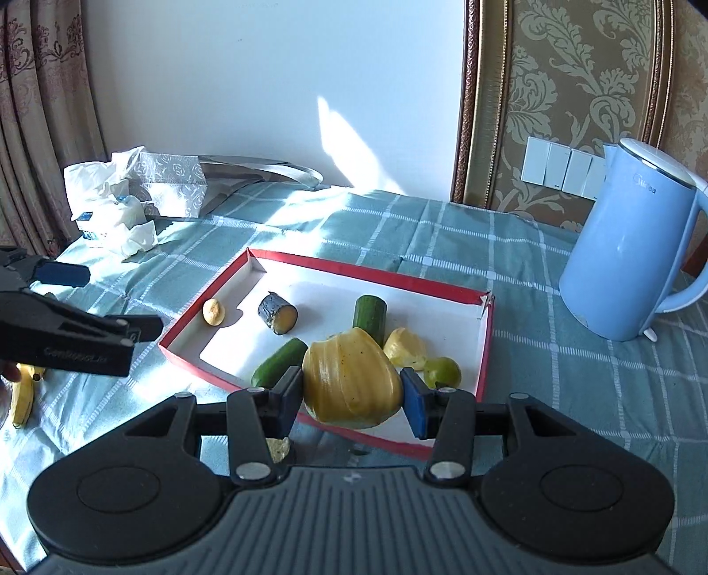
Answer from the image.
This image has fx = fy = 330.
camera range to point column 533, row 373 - 12.0 in
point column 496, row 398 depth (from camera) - 11.3 in
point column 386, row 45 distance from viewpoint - 20.5 in
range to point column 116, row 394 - 11.4 in
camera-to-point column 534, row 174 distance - 20.5 in
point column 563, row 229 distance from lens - 20.2 in
